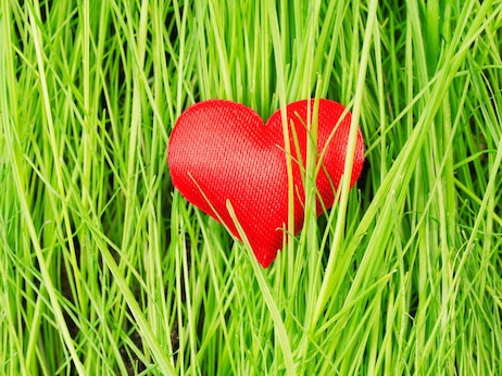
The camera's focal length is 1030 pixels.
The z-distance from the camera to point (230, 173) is twenty-one centimetres.
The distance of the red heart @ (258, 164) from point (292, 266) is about two centimetres.
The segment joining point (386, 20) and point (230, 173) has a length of five centimetres.
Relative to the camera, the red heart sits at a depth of twenty-one centimetres.
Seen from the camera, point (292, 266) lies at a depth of twenty-one centimetres.
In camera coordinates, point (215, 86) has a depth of twenty-three centimetres.
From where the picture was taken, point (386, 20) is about twenty-three centimetres away.
